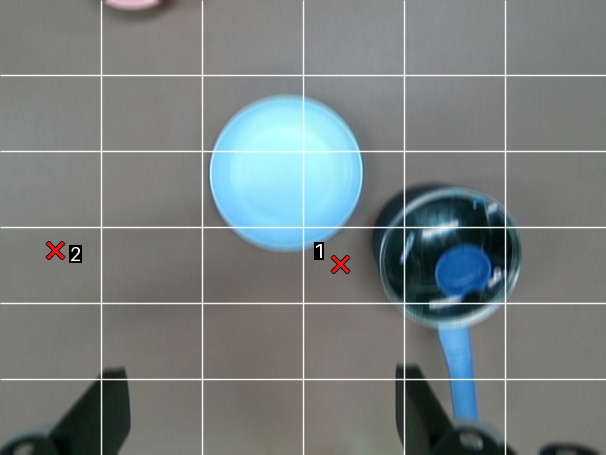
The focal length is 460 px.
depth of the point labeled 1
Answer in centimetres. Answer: 64.0 cm
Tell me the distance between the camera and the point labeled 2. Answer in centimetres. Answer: 63.1 cm
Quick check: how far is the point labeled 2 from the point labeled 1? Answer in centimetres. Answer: 40.2 cm
